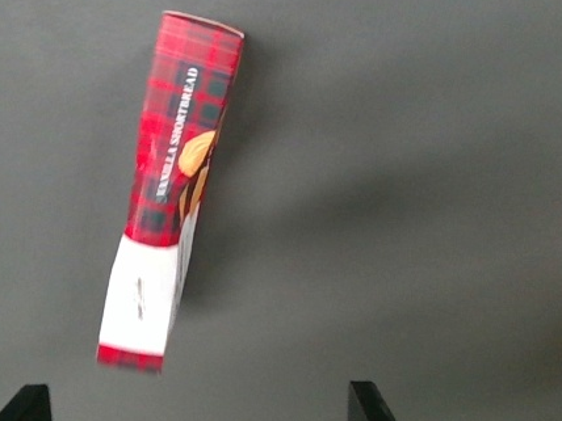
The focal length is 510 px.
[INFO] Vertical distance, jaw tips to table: 22.9 cm
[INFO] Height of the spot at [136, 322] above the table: 10.4 cm
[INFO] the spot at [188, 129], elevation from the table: 10.4 cm
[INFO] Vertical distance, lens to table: 36.4 cm
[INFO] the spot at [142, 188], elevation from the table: 10.7 cm
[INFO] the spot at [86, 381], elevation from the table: 0.0 cm
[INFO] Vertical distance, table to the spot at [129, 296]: 10.5 cm
